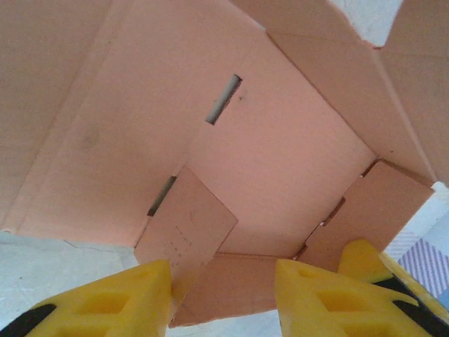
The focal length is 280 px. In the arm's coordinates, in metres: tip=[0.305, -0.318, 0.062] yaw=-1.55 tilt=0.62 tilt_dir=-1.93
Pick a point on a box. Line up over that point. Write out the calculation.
Box: at (114, 83)
Where the gripper would land: (170, 202)
Offset right in the image ≈ -0.011 m
Offset up in the image ≈ 0.054 m
Image right, in the arm's axes = (cos(yaw), sin(yaw)) = (cos(-1.55), sin(-1.55)) = (0.021, -1.000)
Image up, in the arm's axes = (-sin(yaw), cos(yaw)) = (1.000, 0.021)
Move = offset right × image right + offset up × image up = -0.011 × (0.021, -1.000) + 0.054 × (1.000, 0.021) = (0.054, 0.012) m
Target = tip + move = (0.305, -0.318) + (0.054, 0.012) = (0.359, -0.306) m
Length of the move = √(0.054² + 0.012²) = 0.055 m
Already lined up (within 0.02 m)? 0.055 ≥ 0.02, so no
